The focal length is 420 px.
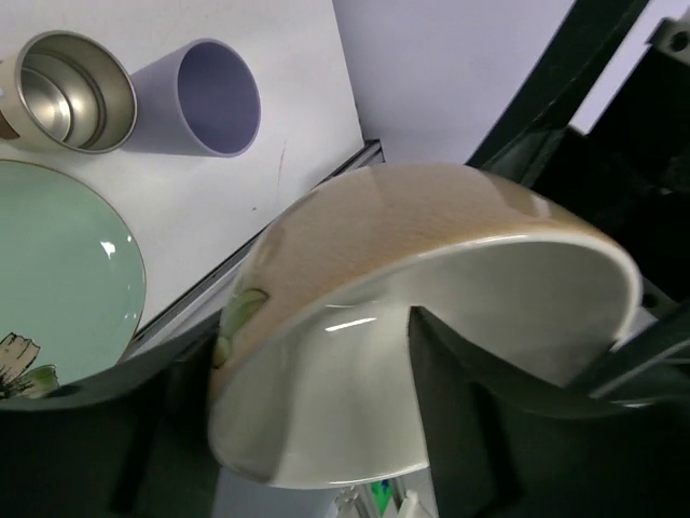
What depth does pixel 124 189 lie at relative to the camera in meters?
0.394

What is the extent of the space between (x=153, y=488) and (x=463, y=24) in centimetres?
72.6

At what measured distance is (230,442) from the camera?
0.112 metres

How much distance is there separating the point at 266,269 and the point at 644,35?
668mm

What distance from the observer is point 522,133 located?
153 millimetres

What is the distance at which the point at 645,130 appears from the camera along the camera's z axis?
0.533 feet

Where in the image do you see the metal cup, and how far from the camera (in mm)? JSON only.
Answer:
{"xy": [74, 91], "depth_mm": 335}

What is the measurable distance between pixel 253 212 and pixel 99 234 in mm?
210

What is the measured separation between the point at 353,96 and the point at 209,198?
374 mm

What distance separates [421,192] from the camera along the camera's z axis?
0.092m

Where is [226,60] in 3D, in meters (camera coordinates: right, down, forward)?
(-0.095, -0.163, 0.340)

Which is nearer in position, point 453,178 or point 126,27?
point 453,178

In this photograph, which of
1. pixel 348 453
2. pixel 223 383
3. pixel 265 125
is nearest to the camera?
pixel 223 383

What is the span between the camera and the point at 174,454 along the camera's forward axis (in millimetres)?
88

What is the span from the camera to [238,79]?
354 millimetres

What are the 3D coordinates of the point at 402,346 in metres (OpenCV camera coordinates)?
(0.023, 0.034, 0.167)

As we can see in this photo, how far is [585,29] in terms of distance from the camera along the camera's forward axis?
0.479 feet

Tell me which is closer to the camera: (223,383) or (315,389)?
(223,383)
